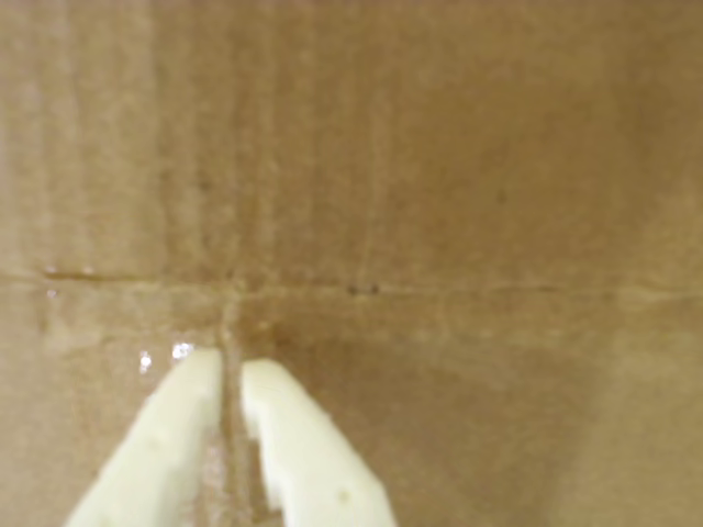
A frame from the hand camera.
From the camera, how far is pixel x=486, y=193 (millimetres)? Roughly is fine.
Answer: It's about 90 mm away.
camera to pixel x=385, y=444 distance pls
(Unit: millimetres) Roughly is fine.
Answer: Depth: 102 mm.
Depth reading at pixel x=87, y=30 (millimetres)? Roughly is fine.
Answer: Its depth is about 83 mm.
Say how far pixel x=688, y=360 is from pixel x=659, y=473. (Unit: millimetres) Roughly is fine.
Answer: Straight line: 16 mm.
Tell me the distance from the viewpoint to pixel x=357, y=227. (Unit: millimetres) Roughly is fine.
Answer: It's roughly 91 mm from the lens.
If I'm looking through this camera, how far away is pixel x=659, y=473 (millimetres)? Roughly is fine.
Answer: I'd say 106 mm.
